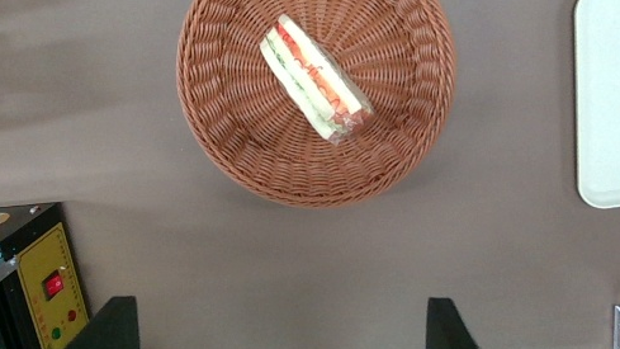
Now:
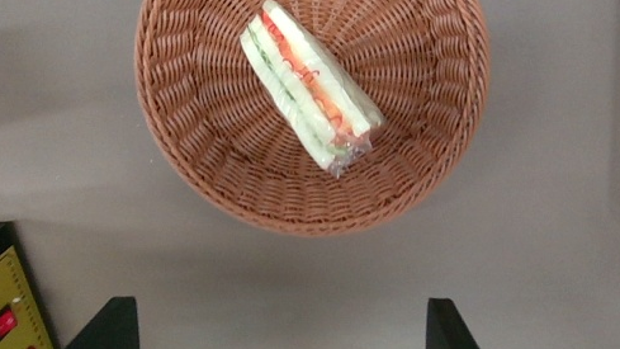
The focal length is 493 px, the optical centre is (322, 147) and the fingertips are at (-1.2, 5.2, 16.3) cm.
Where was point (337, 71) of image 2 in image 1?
[336, 67]
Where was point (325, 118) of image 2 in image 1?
[326, 101]
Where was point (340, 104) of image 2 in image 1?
[338, 90]
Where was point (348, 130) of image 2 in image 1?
[344, 109]
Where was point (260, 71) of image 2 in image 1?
[276, 69]
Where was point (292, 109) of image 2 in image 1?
[301, 96]
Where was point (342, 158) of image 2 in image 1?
[340, 132]
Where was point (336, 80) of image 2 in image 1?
[335, 73]
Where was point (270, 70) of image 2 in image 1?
[284, 68]
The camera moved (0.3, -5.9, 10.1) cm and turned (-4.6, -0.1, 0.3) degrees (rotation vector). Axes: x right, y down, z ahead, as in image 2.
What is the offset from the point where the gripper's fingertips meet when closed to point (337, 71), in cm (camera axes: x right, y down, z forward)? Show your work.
Match in image 1: (336, 67)
Lens distortion: small
With the camera's turn undone = (336, 67) rotated by (4.6, 0.1, -0.3) degrees = (337, 26)
Shift in y = 26 - 71 = -45 px
Pixels from centre = 26 - 147 = -121 px
Depth = (focal length * move down - pixels from centre * move ahead) / shift = (493 * (-5.9) - (-121) * 10.1) / (-45) = (-2908.7 - (-1222.1)) / (-45) = -1686.6 / (-45) = 37.5 cm
Right of the camera = (x - centre x) * depth / focal length = (337 - 322) * 37.5 / 493 = 1.1 cm
Down from the camera = (y - centre y) * depth / focal length = (71 - 147) * 37.5 / 493 = -5.8 cm
Offset = (right, down, depth) - fingertips = (1.1, -5.8, 37.5) - (-1.2, 5.2, 16.3) = (2.3, -11.0, 21.2) cm
If I closed now, would that point be between the fingertips? no
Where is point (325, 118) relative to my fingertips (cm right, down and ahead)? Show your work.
Match in image 1: (326, 101)
Lens distortion: small
With the camera's turn undone = (326, 101) rotated by (4.6, 0.1, -0.3) degrees = (327, 61)
Shift in y = 61 - 118 = -57 px
Pixels from centre = 61 - 147 = -86 px
Depth = (focal length * move down - pixels from centre * move ahead) / shift = (493 * (-5.9) - (-86) * 10.1) / (-57) = (-2908.7 - (-868.6)) / (-57) = -2040.1 / (-57) = 35.8 cm
Right of the camera = (x - centre x) * depth / focal length = (325 - 322) * 35.8 / 493 = 0.2 cm
Down from the camera = (y - centre y) * depth / focal length = (118 - 147) * 35.8 / 493 = -2.1 cm
Offset = (right, down, depth) - fingertips = (0.2, -2.1, 35.8) - (-1.2, 5.2, 16.3) = (1.4, -7.3, 19.5) cm
If I closed now, would that point be between the fingertips? no
